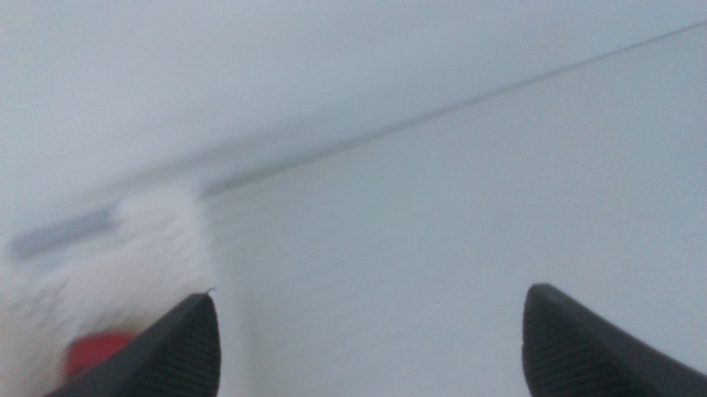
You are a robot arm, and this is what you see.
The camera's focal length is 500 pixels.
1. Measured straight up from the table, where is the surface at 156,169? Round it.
about 2 inches
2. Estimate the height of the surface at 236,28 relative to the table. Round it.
about 7 inches
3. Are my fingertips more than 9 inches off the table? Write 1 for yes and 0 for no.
1
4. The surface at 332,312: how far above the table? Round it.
about 0 inches
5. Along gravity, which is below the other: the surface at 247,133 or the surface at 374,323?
the surface at 374,323
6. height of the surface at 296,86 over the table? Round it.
about 4 inches
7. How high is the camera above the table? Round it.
about 16 inches
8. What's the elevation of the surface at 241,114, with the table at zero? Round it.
about 3 inches
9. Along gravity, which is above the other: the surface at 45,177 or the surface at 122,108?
the surface at 122,108
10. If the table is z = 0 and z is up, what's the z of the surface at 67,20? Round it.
about 9 inches
